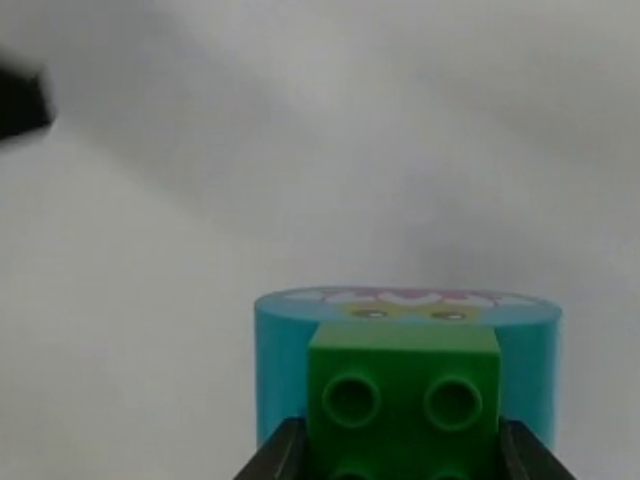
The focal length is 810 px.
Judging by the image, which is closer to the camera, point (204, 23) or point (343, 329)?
point (343, 329)

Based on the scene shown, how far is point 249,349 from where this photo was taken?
363 millimetres

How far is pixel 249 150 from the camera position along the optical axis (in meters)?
0.36

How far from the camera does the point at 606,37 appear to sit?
11.18 inches

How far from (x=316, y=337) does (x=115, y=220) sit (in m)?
0.28

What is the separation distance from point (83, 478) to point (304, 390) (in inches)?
11.91

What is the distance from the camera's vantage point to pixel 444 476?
12.5cm

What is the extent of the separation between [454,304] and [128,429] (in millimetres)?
271

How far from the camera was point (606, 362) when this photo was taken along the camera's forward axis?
283mm

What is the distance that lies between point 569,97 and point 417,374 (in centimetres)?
19.4

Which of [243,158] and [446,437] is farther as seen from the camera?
[243,158]

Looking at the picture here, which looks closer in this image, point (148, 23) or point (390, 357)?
point (390, 357)

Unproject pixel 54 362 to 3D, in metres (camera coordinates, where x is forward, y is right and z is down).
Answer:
(0.422, -0.133, 0.063)

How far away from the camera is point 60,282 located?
0.42 meters

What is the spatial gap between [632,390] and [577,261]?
51 mm

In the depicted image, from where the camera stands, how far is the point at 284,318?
15.3cm

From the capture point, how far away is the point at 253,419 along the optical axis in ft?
1.19

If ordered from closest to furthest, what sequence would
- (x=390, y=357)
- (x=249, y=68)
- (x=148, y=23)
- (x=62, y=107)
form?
1. (x=390, y=357)
2. (x=249, y=68)
3. (x=148, y=23)
4. (x=62, y=107)

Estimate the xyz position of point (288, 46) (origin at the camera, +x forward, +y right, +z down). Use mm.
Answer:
(350, -12, -80)

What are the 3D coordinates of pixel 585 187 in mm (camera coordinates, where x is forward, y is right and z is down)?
(288, 97, -19)

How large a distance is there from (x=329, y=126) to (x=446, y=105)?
0.05 meters

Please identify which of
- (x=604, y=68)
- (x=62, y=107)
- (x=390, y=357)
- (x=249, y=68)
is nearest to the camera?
(x=390, y=357)

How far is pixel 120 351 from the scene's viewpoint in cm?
40.0
